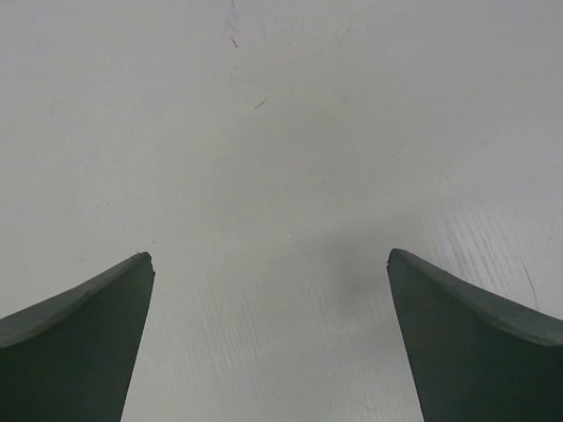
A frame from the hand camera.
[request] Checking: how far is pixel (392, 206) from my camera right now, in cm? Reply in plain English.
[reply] The distance between the lens and pixel (392, 206) is 33 centimetres.
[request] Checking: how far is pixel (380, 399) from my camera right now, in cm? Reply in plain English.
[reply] The distance between the lens and pixel (380, 399) is 31 centimetres.
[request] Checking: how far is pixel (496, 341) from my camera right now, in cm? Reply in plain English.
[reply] The distance between the lens and pixel (496, 341) is 8 centimetres.
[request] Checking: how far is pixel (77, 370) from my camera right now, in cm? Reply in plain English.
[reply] The distance between the lens and pixel (77, 370) is 9 centimetres.
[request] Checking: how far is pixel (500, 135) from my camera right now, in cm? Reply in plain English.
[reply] The distance between the lens and pixel (500, 135) is 31 centimetres.
